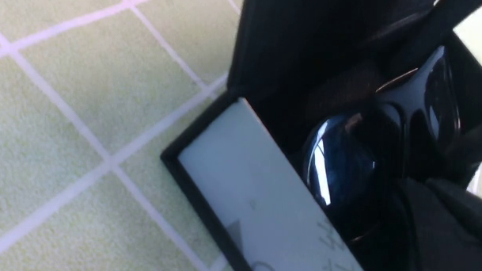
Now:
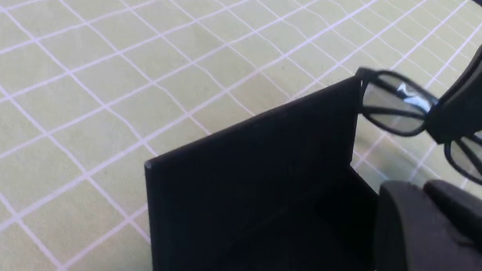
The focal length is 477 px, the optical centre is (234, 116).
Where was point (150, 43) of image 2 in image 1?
out of view
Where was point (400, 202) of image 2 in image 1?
on the gripper
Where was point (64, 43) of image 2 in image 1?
out of view
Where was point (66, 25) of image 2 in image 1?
out of view
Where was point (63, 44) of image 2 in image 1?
out of view
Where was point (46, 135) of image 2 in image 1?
out of view
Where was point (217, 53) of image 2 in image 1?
out of view
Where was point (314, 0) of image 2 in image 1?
out of view
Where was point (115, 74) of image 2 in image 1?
out of view
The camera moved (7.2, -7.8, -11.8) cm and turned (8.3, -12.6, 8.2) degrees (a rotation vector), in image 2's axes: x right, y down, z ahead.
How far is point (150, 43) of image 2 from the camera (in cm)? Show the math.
Match in image 1: out of view, so can't triangulate
Depth by eye ≈ 44.8 cm
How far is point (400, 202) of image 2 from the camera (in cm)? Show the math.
Match in image 1: it moves with the camera, so can't triangulate
Depth by eye ≈ 9.9 cm
